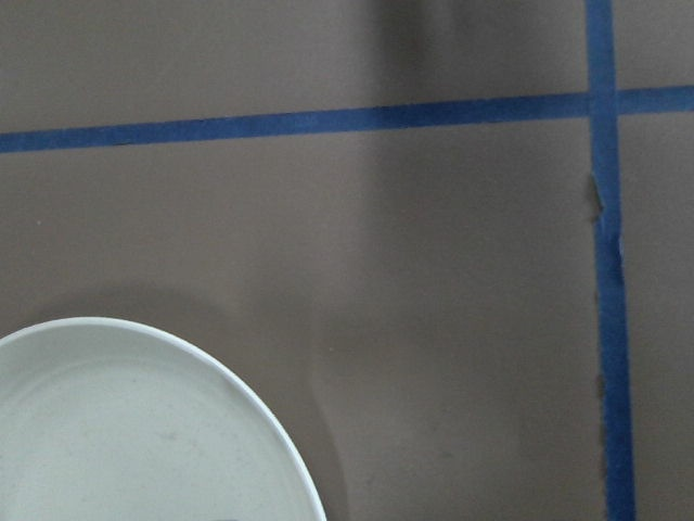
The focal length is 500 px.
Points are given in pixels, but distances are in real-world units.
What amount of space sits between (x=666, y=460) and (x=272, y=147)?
200 mm

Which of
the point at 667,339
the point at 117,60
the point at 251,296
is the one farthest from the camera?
the point at 117,60

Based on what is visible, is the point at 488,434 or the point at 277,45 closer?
the point at 488,434

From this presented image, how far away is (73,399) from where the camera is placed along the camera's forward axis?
0.736 ft

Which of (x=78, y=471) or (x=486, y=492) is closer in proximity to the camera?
(x=486, y=492)

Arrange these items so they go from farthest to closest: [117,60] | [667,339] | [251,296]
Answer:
[117,60], [251,296], [667,339]

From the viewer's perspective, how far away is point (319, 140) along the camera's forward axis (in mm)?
219

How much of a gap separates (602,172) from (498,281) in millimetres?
59

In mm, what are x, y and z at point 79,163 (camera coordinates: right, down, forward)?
(-130, -46, 242)

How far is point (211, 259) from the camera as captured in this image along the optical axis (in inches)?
8.85

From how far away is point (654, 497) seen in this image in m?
0.185

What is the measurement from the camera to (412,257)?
8.17 inches

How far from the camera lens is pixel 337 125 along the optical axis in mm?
218

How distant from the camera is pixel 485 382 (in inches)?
7.82

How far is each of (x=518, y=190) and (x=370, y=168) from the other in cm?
6.1

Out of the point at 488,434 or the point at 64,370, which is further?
the point at 64,370

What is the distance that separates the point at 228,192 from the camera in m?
0.225

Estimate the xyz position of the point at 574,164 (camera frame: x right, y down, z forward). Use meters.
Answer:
(0.089, -0.037, 0.198)

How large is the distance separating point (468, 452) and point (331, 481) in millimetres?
58

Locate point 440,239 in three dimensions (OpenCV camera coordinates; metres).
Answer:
(0.038, -0.008, 0.206)

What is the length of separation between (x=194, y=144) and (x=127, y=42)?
0.064m

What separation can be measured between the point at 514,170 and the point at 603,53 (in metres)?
0.058

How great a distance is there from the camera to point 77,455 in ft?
0.735
